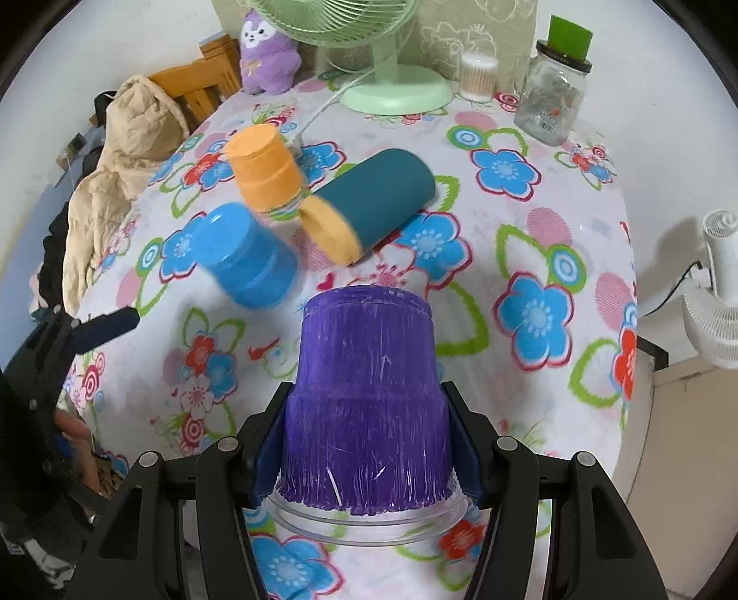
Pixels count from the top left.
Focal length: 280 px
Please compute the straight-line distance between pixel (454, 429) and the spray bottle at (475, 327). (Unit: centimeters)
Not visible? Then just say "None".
None
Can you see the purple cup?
Yep.
